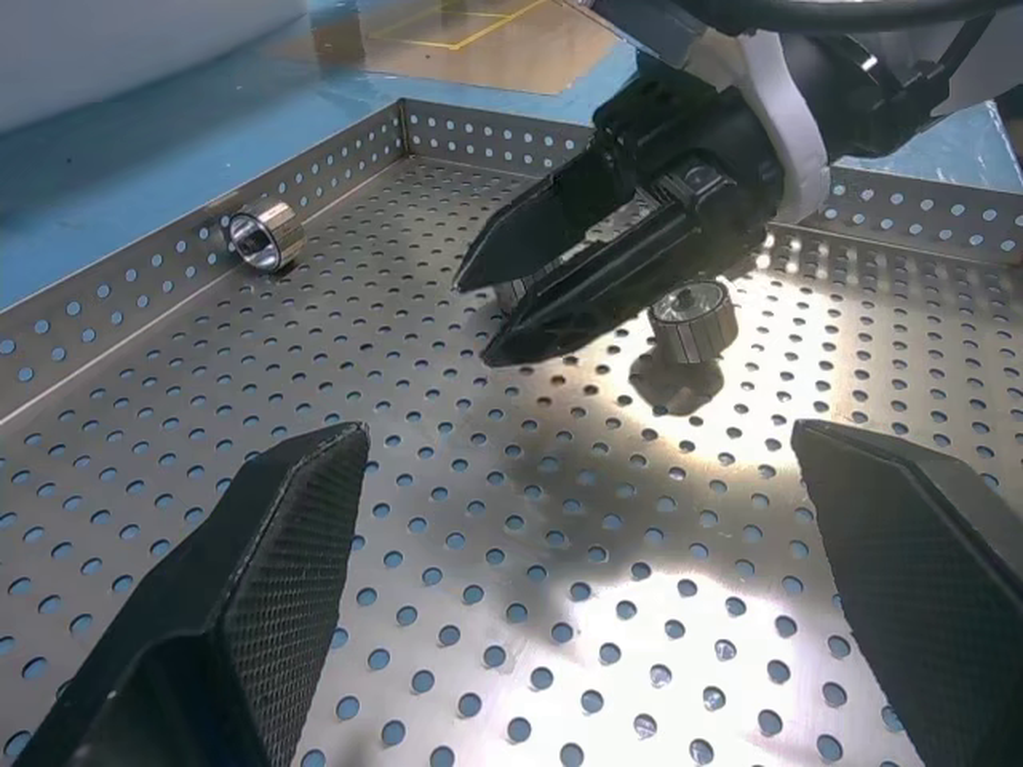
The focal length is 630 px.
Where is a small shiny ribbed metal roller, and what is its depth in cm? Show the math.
Location: (694, 323)
Edges: (656, 335), (734, 309)
Size in the image = √((734 - 656)² + (335 - 309)²) = 82 px
Real size ≈ 3.4 cm
Distance from the camera = focal length × real size / size in the image = 630 × 3.4 / 82 = 26.1 cm
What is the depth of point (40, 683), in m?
0.178
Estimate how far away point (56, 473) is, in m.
0.235
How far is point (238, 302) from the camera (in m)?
0.317
